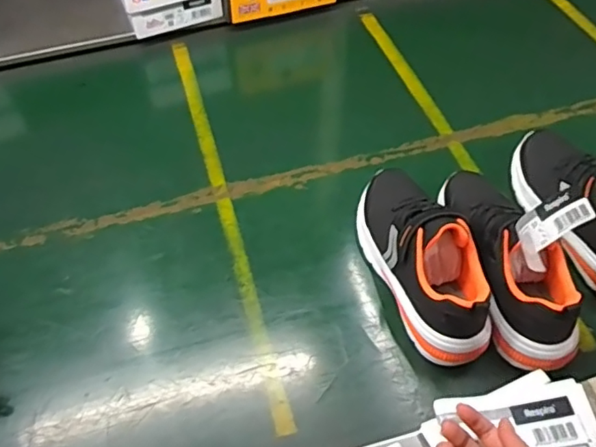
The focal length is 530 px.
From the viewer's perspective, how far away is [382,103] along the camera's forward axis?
1135 millimetres

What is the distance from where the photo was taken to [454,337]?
1.820 feet

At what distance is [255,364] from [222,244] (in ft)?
0.56

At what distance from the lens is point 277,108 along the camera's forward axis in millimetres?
1144

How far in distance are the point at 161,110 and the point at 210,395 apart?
24.64 inches

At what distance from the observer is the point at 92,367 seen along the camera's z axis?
0.59 meters

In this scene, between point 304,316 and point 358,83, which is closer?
point 304,316

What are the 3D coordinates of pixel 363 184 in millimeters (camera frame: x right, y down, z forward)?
(87, -53, 731)

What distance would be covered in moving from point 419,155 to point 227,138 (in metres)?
0.49

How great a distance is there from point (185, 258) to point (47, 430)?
24.9 cm

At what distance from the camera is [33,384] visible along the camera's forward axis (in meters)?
0.57

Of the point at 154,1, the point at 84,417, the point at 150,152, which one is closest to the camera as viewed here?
the point at 84,417

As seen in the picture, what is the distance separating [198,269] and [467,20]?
79.8cm

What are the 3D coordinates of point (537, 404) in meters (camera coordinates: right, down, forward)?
(0.228, 0.173, 0.524)

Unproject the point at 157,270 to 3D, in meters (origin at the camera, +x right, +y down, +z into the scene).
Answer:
(-0.180, 0.060, 0.669)

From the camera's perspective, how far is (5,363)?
23.15 inches

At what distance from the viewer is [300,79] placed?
111.4 cm

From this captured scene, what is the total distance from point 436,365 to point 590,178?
27.8 centimetres

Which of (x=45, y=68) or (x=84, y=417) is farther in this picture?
(x=45, y=68)

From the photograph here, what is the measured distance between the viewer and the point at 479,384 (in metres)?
0.59

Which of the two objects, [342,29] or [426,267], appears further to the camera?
[342,29]

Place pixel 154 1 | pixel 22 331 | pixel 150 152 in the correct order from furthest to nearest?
pixel 150 152 → pixel 154 1 → pixel 22 331

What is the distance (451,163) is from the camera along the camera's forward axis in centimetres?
77.9
